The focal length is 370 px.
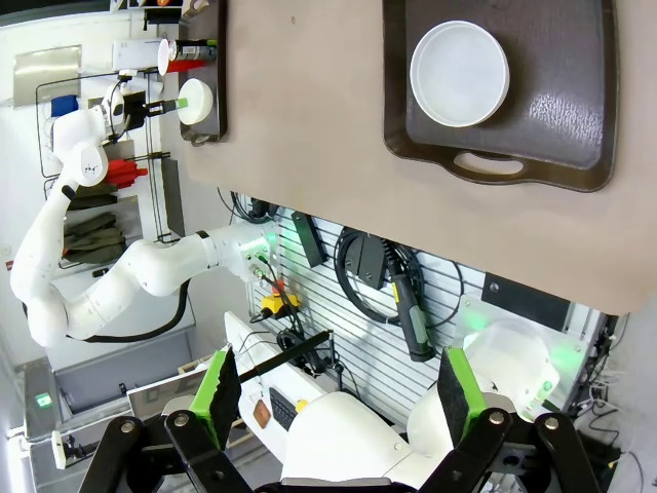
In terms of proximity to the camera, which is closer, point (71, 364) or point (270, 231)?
point (270, 231)

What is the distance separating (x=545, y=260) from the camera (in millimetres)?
364

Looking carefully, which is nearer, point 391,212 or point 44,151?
point 391,212

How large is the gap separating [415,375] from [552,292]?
461 mm

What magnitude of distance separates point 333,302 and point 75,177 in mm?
691

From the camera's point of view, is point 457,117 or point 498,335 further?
point 498,335

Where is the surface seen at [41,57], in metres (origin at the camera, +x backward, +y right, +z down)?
(-2.721, -3.111, -2.140)

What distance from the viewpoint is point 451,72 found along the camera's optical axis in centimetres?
37.5

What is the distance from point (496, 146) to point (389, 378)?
62.2cm

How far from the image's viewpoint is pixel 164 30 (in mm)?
3464

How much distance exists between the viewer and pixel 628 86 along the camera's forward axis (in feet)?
0.792

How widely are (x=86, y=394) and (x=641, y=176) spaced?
18.131 ft

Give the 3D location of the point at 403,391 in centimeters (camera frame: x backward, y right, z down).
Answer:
(-81.1, 17.3, 31.6)

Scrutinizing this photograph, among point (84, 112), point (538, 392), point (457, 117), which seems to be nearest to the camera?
point (457, 117)

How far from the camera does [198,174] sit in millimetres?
1036

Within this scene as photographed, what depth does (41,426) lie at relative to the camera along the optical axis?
3051 millimetres

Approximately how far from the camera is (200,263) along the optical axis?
987mm

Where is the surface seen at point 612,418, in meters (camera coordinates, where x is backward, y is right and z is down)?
(-1.007, 1.062, 0.613)

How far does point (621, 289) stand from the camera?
0.982 ft

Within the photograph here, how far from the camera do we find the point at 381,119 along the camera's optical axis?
49.1 centimetres

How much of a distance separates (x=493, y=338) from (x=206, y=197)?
10.384 ft

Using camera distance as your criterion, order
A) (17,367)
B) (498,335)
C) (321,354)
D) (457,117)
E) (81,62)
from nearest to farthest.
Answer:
1. (457,117)
2. (498,335)
3. (321,354)
4. (81,62)
5. (17,367)

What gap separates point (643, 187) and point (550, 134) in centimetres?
11.2
